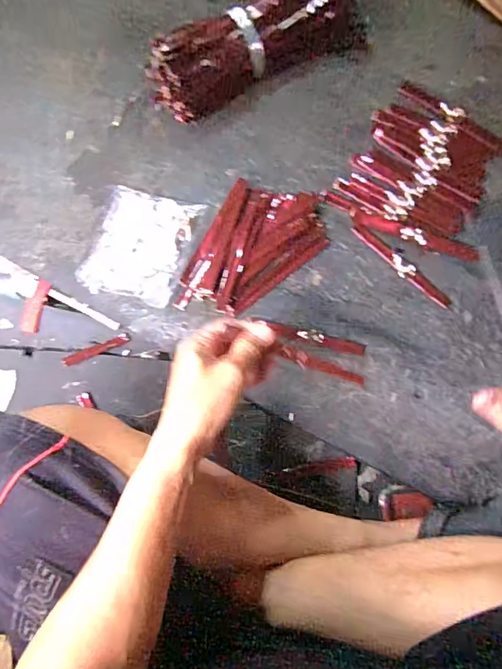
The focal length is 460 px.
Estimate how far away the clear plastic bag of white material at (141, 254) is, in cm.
56.6
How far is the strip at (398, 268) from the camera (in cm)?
53.7
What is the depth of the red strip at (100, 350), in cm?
57.3
